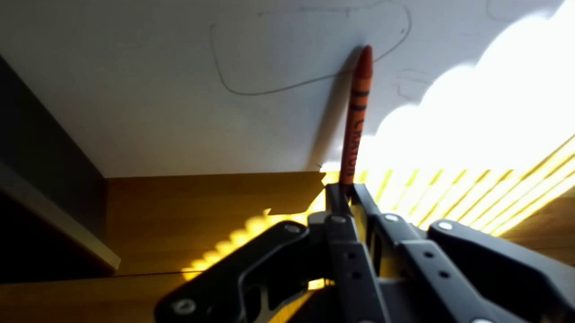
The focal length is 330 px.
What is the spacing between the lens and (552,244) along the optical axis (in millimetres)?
325

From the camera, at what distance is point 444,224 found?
120 millimetres

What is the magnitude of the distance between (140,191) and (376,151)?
0.137m

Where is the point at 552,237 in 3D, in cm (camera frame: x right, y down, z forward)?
(24.9, 7.0, 31.1)

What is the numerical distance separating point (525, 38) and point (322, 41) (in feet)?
0.244

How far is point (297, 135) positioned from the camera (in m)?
0.159

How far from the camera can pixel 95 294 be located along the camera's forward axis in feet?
1.123

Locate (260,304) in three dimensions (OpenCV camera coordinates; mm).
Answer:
(-9, 43, 101)

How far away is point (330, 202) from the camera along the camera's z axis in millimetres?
151

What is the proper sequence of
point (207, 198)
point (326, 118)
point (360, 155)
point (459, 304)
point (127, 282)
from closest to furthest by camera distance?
point (459, 304), point (326, 118), point (360, 155), point (207, 198), point (127, 282)

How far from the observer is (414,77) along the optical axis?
5.19 inches

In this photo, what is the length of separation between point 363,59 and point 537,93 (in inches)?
3.42

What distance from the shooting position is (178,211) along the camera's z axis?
22.0 centimetres

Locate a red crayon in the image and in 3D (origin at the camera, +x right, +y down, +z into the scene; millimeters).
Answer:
(355,119), at (26, -18, 132)

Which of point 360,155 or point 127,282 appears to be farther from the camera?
point 127,282

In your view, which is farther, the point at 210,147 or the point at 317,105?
the point at 210,147

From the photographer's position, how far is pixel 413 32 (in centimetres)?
11.4

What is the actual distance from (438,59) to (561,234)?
0.286 meters
